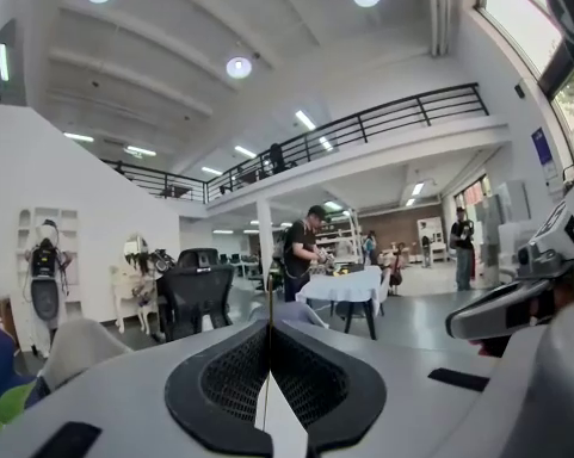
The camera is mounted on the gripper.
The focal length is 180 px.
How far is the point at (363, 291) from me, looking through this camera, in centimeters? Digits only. 128.1
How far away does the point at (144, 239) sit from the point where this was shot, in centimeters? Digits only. 260.7
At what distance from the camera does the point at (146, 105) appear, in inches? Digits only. 152.2
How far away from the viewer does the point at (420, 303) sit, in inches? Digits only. 96.1
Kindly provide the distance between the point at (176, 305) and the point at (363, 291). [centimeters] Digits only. 134.3
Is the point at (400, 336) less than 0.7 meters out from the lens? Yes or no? No.
